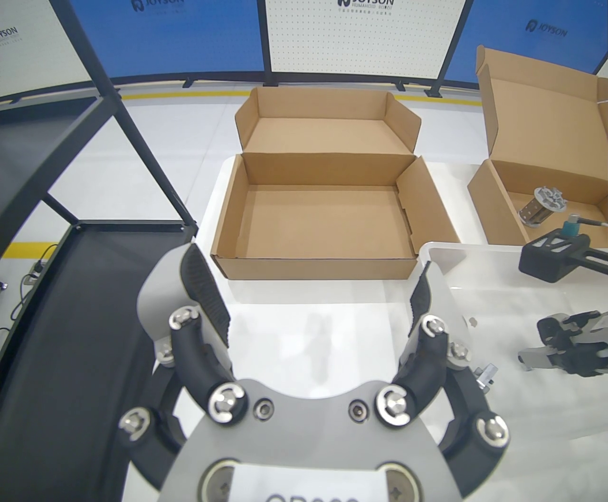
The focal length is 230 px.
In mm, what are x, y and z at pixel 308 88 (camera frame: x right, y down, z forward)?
(16, -364, 494)

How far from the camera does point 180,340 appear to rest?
76 millimetres

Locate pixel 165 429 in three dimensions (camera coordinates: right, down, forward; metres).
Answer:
(-0.043, 0.056, 0.068)

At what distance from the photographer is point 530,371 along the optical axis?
27.2 cm

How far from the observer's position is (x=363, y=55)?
153.1 cm

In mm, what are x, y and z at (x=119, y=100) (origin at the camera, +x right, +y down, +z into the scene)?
(-296, -247, 347)

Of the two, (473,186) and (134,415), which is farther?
(473,186)

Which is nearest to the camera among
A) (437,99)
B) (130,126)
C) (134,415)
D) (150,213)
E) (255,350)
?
(134,415)

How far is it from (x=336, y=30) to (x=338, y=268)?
184.5 centimetres

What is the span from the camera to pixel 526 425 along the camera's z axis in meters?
0.239

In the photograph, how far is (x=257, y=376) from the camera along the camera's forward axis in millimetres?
264

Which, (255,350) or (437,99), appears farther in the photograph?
(437,99)

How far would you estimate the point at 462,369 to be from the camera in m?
0.076

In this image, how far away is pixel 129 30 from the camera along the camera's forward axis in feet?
4.471

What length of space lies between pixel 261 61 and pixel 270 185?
1.762 metres

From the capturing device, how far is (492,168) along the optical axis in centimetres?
38.1

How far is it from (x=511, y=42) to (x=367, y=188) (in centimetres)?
219.3

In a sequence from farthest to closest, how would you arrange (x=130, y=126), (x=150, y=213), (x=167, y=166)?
(x=167, y=166) → (x=150, y=213) → (x=130, y=126)

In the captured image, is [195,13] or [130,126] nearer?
[130,126]

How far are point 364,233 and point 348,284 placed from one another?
0.343ft

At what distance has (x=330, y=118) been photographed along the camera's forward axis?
524 millimetres

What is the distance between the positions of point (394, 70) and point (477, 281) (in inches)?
76.90

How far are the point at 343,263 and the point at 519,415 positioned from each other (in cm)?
28.2
